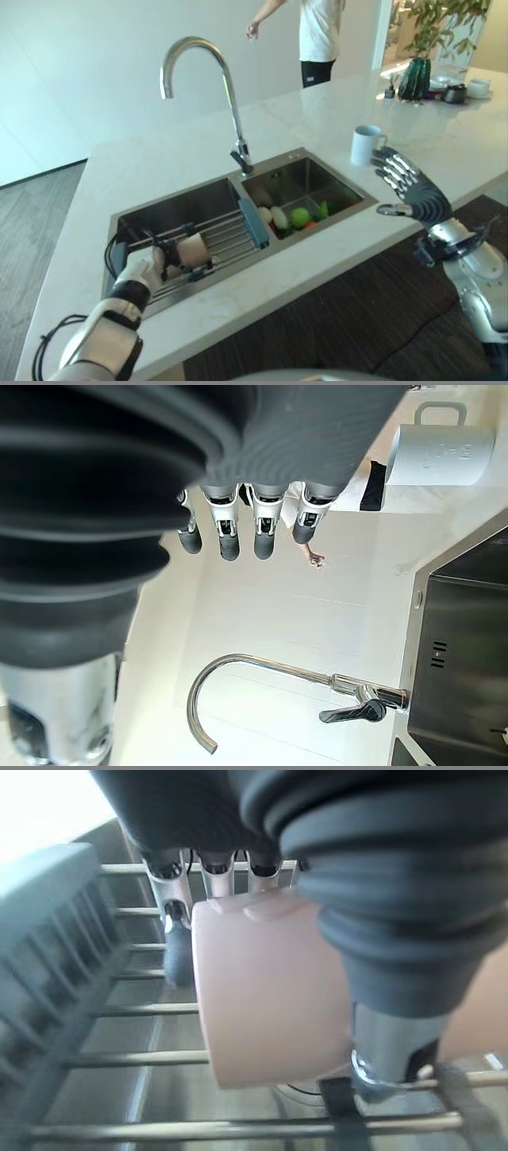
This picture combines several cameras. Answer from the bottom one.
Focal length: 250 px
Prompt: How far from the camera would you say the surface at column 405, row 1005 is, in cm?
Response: Depth: 5.5 centimeters.

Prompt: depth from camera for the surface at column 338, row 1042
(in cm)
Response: It's 7.8 centimeters away.

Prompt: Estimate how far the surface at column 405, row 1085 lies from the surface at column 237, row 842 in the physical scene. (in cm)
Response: Looks like 9.2 centimeters.

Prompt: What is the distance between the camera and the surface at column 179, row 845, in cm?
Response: I'd say 8.4 centimeters.

